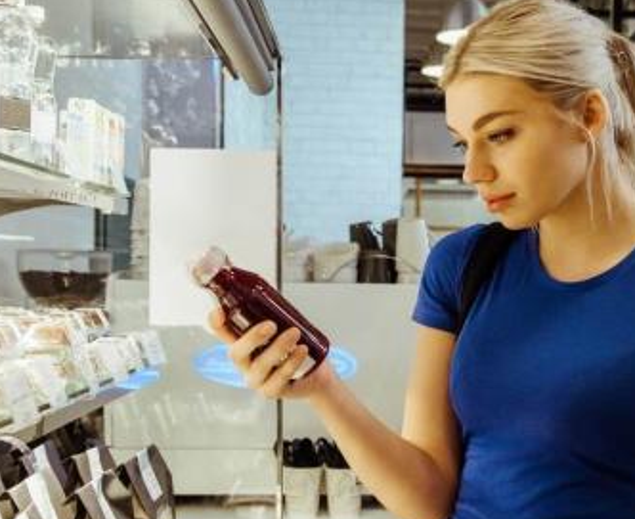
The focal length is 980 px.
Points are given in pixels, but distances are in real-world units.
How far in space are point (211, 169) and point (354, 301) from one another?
103 cm

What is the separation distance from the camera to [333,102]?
612 centimetres

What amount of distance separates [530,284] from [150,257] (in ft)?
2.62

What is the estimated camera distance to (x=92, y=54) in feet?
6.68

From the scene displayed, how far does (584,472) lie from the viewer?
113cm

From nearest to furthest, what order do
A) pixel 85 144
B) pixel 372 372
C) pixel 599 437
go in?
pixel 599 437, pixel 85 144, pixel 372 372

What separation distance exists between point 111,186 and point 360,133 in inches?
177

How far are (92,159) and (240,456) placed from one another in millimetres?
763

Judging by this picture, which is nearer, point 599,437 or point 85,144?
point 599,437

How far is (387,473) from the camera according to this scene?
1271mm

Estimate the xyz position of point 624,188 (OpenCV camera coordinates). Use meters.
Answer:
(0.40, -0.09, 1.24)

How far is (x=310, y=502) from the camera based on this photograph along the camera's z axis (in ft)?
8.15

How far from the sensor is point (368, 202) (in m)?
6.15

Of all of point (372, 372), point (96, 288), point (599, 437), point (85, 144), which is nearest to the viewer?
point (599, 437)

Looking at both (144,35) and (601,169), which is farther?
(144,35)

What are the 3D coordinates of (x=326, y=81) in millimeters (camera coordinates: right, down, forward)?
(58, -1087, 6092)

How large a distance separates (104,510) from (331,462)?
1.10m

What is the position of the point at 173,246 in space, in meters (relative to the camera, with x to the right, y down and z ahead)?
(-0.25, -0.02, 1.77)

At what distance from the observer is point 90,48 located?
202cm

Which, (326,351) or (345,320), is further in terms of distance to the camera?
(345,320)

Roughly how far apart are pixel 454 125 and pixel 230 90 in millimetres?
843

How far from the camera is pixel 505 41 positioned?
115cm

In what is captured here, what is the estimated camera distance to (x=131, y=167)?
6.02ft
